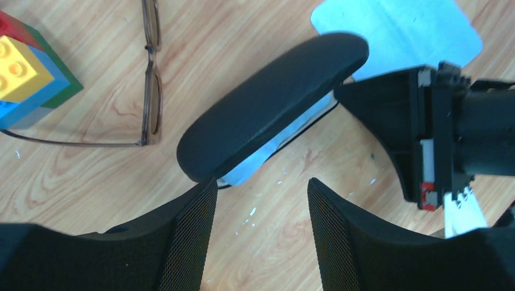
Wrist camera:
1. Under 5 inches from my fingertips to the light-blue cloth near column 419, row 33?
nope
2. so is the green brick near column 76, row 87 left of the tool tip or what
yep
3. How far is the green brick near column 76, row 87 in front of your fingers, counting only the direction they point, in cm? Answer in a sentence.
Looking down the gripper's axis, the fingertips are behind the green brick near column 76, row 87 by 10.2 centimeters.
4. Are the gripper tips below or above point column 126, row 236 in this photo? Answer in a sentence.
The gripper tips appear above point column 126, row 236 in the photo.
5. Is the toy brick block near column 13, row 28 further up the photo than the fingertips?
Yep.
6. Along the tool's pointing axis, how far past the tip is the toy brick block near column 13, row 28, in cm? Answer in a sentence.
The axial distance from the jaws to the toy brick block near column 13, row 28 is 10.9 centimeters.
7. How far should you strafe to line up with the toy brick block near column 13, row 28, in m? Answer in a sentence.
Centering the tool tip on the toy brick block near column 13, row 28 calls for a sideways translation of 0.187 meters left.
